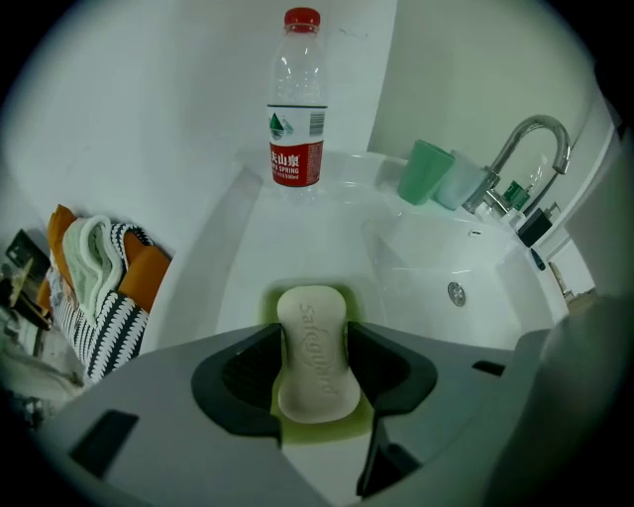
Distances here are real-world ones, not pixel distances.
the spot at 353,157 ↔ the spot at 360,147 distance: 2.4 cm
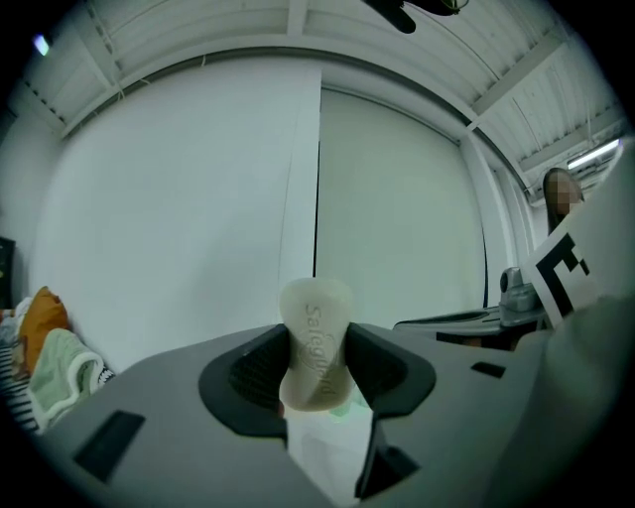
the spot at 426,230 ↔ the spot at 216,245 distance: 104.2 cm
